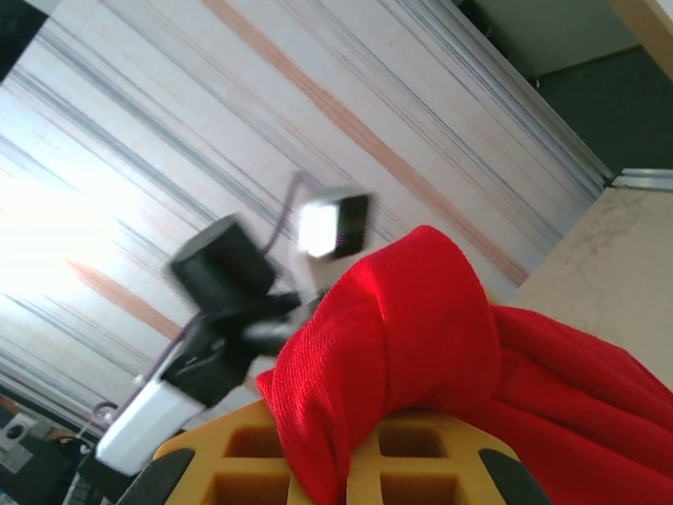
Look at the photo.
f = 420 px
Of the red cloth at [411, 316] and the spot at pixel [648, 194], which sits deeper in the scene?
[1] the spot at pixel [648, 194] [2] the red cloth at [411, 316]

1

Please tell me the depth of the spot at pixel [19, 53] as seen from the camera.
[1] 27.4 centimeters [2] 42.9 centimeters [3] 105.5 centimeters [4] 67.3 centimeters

4

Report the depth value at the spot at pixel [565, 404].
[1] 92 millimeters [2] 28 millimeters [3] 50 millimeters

1

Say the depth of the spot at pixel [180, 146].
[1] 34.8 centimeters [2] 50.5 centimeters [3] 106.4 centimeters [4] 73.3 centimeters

4

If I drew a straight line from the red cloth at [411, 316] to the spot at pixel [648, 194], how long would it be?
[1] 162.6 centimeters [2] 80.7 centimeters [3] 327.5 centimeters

2

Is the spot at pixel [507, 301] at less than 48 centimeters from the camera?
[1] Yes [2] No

2

